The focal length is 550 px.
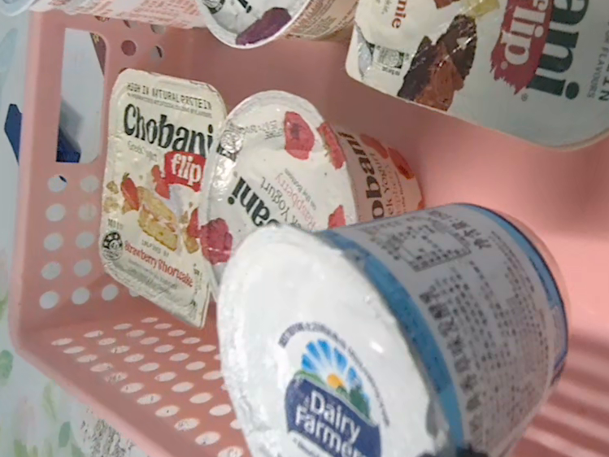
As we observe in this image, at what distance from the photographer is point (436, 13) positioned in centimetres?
17.3

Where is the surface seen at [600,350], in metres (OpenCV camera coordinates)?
(0.104, 0.040, 0.179)

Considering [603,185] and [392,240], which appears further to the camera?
[603,185]

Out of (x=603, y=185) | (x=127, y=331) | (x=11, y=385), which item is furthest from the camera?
(x=11, y=385)

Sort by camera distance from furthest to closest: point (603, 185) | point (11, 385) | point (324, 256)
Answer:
point (11, 385) > point (603, 185) > point (324, 256)

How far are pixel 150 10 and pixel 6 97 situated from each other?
361 mm

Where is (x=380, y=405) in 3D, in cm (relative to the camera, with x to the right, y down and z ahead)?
(1.5, 2.9, 10.0)

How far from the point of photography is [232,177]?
249mm

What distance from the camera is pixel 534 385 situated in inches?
4.46

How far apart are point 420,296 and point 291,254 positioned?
27mm

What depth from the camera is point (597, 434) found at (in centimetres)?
18.3

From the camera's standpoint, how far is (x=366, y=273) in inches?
3.90

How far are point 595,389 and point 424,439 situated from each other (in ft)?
0.404

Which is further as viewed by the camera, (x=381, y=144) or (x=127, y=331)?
(x=127, y=331)

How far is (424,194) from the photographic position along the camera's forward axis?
23.4 cm

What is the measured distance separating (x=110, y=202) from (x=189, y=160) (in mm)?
81

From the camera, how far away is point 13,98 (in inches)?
23.45

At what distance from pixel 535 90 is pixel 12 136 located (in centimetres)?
47.8

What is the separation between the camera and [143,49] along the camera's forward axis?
13.91 inches

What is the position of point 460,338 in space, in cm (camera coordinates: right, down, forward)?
(2.9, 1.9, 9.8)

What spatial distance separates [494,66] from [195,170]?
170 millimetres

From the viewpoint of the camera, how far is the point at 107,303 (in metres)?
0.369

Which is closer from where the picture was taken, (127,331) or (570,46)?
(570,46)
